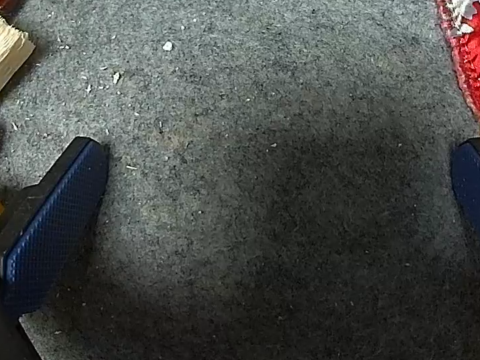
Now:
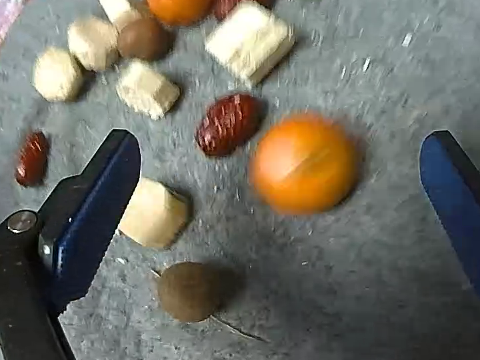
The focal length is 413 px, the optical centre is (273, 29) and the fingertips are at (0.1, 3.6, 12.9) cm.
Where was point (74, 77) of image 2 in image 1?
out of view
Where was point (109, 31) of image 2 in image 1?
out of view
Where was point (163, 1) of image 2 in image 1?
out of view
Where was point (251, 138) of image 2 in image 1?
out of view
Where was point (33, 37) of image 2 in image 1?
out of view
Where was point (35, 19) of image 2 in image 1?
out of view
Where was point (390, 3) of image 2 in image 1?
out of view
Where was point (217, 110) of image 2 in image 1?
out of view
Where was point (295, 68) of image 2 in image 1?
[36, 83]
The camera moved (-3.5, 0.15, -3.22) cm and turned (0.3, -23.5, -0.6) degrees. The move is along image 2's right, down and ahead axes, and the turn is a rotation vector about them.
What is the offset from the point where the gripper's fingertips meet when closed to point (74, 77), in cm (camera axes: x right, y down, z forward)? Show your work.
In image 1: out of view, so can't triangulate
Depth ≈ 20.1 cm
Right of the camera ≈ -10.7 cm
Down from the camera ≈ 2.6 cm
Offset = (right, down, depth) - fingertips = (-10.7, 2.6, 20.1) - (0.1, 3.6, 12.9) = (-10.8, -1.0, 7.2) cm
Would the fingertips close on that exact spot? no
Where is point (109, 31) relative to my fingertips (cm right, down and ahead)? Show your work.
In image 1: out of view, so can't triangulate
Depth ≈ 21.5 cm
Right of the camera ≈ -9.1 cm
Down from the camera ≈ 0.1 cm
Offset = (right, down, depth) - fingertips = (-9.1, 0.1, 21.5) - (0.1, 3.6, 12.9) = (-9.2, -3.5, 8.6) cm
Would the fingertips close on that exact spot? no
